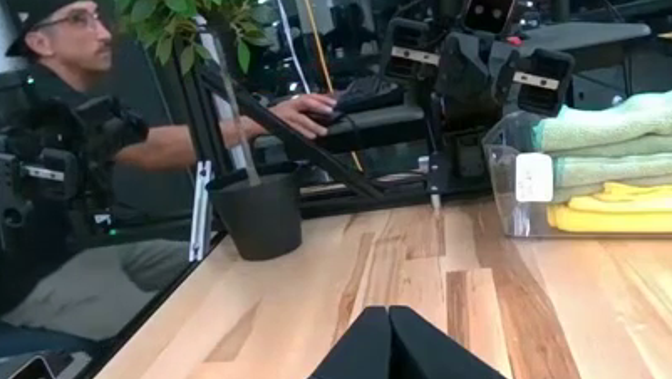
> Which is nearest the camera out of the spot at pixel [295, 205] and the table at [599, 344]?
The nearer one is the table at [599, 344].
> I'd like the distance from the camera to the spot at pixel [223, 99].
About 71 centimetres.
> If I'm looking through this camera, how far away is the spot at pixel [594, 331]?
About 41 centimetres from the camera.
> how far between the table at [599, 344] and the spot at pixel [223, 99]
My estimate is 51 centimetres.
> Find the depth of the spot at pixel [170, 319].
Approximately 58 centimetres.
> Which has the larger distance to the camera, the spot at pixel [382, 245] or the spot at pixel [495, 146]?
My answer is the spot at pixel [382, 245].
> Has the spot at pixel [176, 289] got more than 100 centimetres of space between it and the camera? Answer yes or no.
No.
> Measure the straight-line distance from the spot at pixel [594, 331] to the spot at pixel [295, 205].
Straight line: 41 centimetres.
